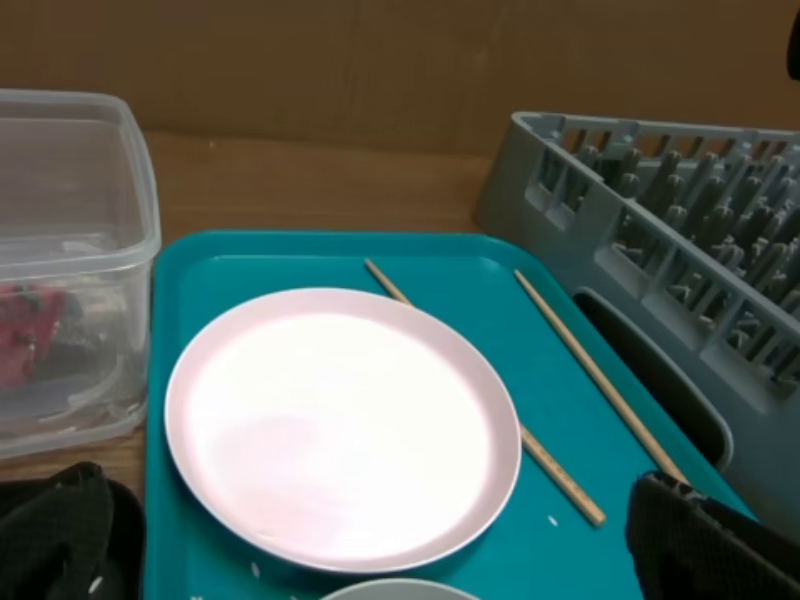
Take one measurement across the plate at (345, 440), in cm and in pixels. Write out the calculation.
True span ~ 17.9 cm
Opposite edges: (177, 364), (507, 496)
Span in pixels = sqrt((507 - 177)**2 + (496 - 364)**2) = 355 px
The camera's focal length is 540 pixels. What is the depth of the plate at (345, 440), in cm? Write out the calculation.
Depth = focal length * true span / span in pixels = 540 * 17.9 / 355 = 27.2 cm
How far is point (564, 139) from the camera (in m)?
0.514
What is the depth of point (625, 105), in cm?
66.8
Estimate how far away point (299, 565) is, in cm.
21.4
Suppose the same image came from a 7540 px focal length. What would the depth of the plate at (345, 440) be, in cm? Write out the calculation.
Depth = focal length * true span / span in pixels = 7540 * 17.9 / 355 = 380.2 cm
